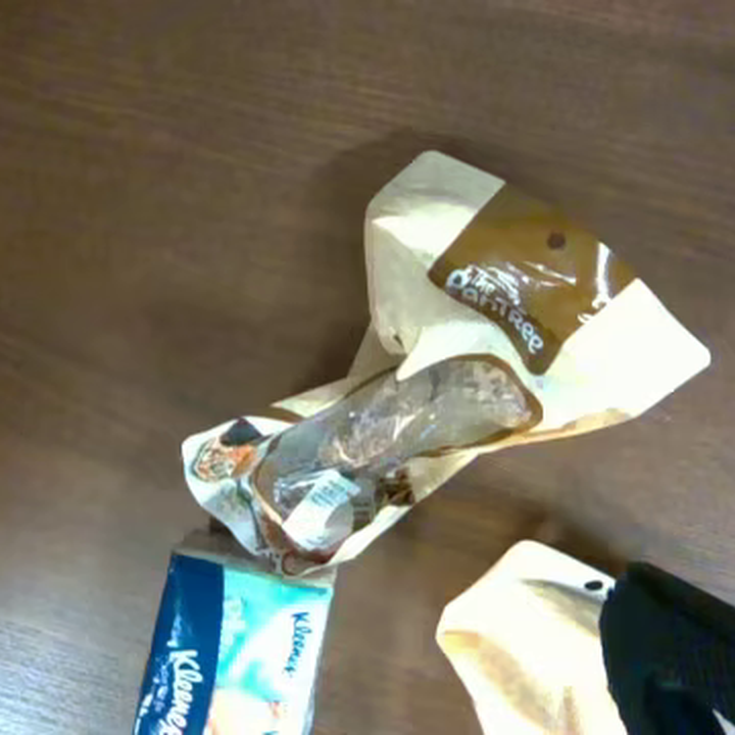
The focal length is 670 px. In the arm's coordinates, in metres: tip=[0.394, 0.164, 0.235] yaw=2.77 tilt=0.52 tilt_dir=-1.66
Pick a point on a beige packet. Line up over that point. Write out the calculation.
Beige packet: at (529, 348)
Spot straight below the gripper: (352, 465)
Offset right in the picture ≈ 0.077 m
Offset up in the picture ≈ 0.053 m
Picture right, in the arm's axes = (cos(yaw), sin(yaw)) = (cos(2.77), sin(2.77)) = (-0.932, 0.363)
Picture up, in the arm's axes = (-sin(yaw), cos(yaw)) = (-0.363, -0.932)
Move = offset right * picture right + offset up * picture up = 0.077 * (-0.932, 0.363) + 0.053 * (-0.363, -0.932) = (-0.091, -0.021) m
New position = tip + move = (0.394, 0.164) + (-0.091, -0.021) = (0.303, 0.143) m
Distance to move = sqrt((-0.091)^2 + (-0.021)^2) = 0.093 m
Lined up before moving (within 0.02 m)? 0.093 >= 0.02, so no
